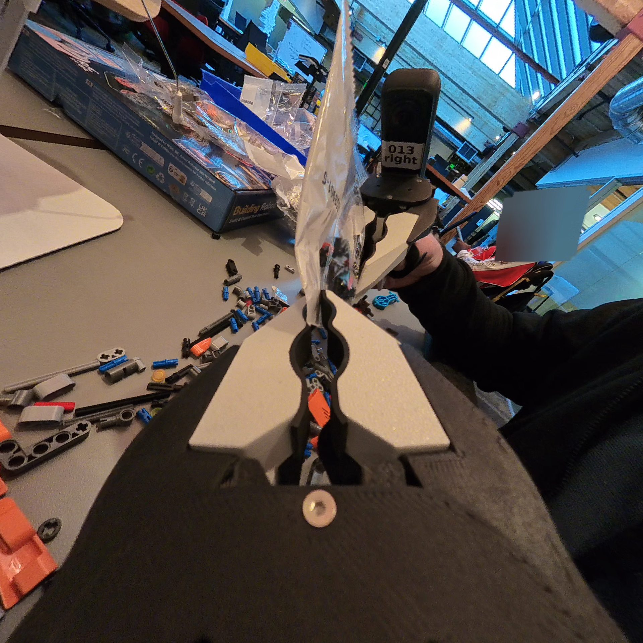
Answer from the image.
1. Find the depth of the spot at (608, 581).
By my estimate, the spot at (608, 581) is 0.190 m from the camera.
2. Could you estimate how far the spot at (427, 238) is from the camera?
Along the camera's viewing axis, the spot at (427, 238) is 0.300 m out.
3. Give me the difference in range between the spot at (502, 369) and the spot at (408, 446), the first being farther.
Subtracting the depth of the spot at (408, 446) from that of the spot at (502, 369) gives 0.344 m.
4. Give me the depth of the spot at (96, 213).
In camera coordinates, the spot at (96, 213) has a depth of 0.250 m.
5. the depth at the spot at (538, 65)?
In this image, the depth of the spot at (538, 65) is roughly 4.419 m.
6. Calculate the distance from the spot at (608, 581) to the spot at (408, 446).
The estimated distance from the spot at (408, 446) to the spot at (608, 581) is 0.269 m.
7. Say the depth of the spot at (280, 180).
In this image, the depth of the spot at (280, 180) is roughly 0.375 m.
